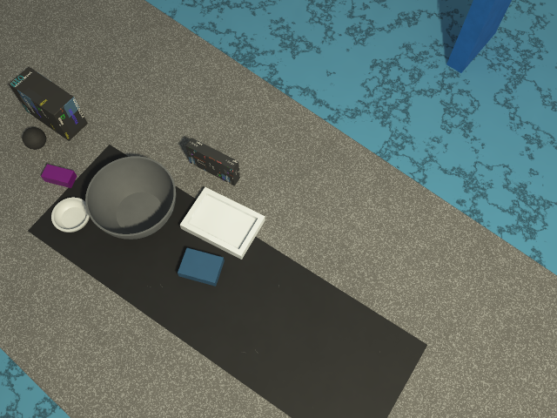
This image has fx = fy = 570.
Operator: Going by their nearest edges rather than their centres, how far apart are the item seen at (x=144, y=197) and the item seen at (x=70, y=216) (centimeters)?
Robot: about 2.8cm
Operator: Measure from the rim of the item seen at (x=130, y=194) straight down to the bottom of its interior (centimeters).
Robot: about 6.6cm
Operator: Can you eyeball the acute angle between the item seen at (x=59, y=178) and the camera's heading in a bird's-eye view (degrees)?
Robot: about 76°
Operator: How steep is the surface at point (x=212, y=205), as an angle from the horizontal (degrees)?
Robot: about 0°
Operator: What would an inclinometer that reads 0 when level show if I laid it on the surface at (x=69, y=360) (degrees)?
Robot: about 0°
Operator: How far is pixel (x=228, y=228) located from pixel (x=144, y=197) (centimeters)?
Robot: about 15.7cm
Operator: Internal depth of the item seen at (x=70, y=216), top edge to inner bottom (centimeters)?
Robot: about 1.4cm
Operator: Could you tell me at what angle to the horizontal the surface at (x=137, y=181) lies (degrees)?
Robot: about 58°
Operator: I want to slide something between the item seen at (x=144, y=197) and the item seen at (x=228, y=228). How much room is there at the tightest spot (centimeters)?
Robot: about 2.3cm
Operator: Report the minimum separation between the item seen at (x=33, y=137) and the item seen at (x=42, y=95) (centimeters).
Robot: about 1.8cm
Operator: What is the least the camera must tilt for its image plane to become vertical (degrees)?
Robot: about 64°
